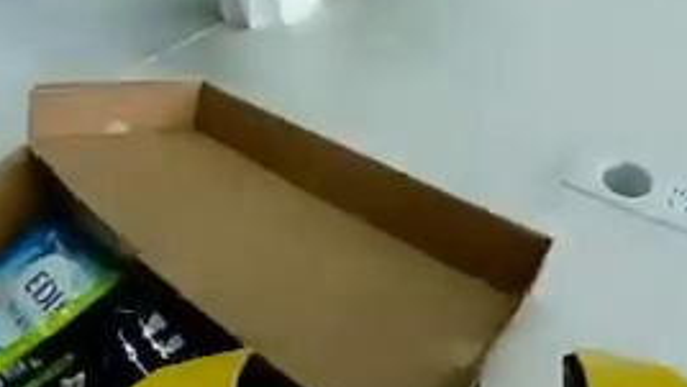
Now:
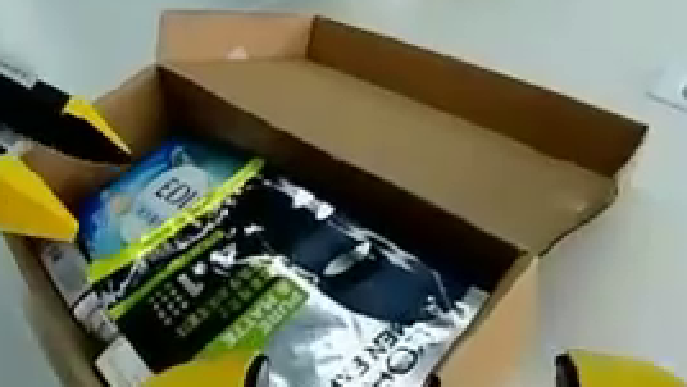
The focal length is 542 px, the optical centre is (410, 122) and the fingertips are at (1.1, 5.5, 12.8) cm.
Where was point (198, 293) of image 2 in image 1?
out of view
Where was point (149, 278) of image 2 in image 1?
out of view
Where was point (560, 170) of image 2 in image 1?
[450, 290]
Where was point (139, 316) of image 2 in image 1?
out of view
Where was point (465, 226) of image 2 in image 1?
out of view
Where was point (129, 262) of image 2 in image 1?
out of view
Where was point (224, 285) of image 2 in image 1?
out of view
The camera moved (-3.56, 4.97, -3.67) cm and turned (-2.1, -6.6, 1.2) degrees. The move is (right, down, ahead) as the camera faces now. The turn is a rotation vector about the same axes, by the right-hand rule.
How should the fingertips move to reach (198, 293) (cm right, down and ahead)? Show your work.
In image 1: out of view, so can't triangulate
Depth ≈ 22.4 cm
Right of the camera ≈ -9.6 cm
Down from the camera ≈ 7.8 cm
Offset = (right, down, depth) - fingertips = (-9.6, 7.8, 22.4) - (1.1, 5.5, 12.8) = (-10.7, 2.3, 9.6) cm
Would closing now pinch that exact spot? no
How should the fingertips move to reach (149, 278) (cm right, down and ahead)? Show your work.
In image 1: out of view, so can't triangulate
Depth ≈ 23.3 cm
Right of the camera ≈ -12.6 cm
Down from the camera ≈ 7.6 cm
Offset = (right, down, depth) - fingertips = (-12.6, 7.6, 23.3) - (1.1, 5.5, 12.8) = (-13.7, 2.1, 10.5) cm
Would closing now pinch that exact spot? no
